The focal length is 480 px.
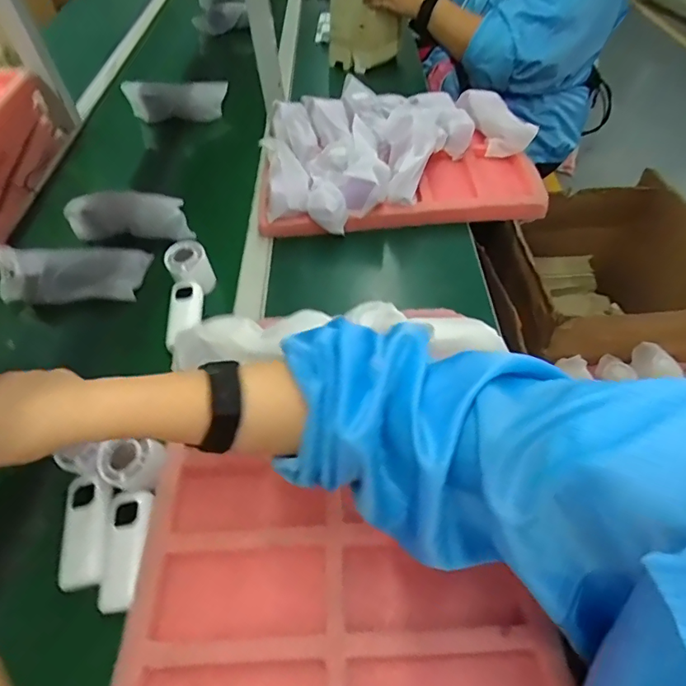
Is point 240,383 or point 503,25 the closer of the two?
point 240,383

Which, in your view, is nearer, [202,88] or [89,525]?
[89,525]

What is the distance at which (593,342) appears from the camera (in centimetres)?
100.2

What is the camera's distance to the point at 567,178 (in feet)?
7.250

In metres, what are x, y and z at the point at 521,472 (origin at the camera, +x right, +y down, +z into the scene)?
(0.096, 0.070, 0.257)

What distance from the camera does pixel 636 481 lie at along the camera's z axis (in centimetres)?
21.3

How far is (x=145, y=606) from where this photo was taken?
1.278 feet

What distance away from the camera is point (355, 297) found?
2.390 feet

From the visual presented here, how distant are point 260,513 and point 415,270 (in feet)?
1.327

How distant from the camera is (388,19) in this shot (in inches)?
39.53

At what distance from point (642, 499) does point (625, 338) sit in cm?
89.2

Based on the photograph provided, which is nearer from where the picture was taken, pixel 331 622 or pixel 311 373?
pixel 311 373

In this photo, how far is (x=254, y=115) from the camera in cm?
138.8

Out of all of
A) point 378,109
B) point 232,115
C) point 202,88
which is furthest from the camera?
point 232,115

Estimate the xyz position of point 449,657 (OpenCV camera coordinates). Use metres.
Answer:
(0.080, 0.236, 0.357)

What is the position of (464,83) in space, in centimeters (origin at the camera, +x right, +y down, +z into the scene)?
(28.0, -59.8, 110.3)

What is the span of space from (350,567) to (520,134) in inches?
27.85

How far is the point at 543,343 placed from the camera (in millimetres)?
1035

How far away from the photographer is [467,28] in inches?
40.07

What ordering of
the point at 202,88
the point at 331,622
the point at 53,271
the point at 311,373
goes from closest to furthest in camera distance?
the point at 311,373 < the point at 331,622 < the point at 53,271 < the point at 202,88

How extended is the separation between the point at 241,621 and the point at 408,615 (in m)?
0.134

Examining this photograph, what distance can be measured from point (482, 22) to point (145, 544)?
3.462 ft

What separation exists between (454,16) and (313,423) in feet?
3.472
